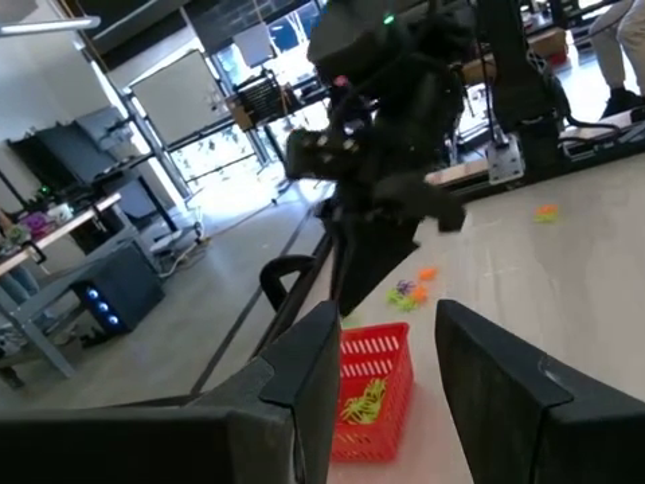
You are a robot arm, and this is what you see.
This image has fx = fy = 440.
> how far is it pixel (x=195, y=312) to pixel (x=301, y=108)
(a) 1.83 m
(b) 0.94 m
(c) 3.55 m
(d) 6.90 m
(a)
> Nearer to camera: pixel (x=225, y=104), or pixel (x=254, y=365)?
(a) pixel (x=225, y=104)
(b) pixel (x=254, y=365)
(b)
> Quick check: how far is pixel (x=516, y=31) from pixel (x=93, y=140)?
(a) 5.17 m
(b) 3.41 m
(b)
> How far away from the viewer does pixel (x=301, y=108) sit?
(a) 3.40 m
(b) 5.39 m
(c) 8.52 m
(a)
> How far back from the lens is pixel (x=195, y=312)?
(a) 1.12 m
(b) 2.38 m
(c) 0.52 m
(b)
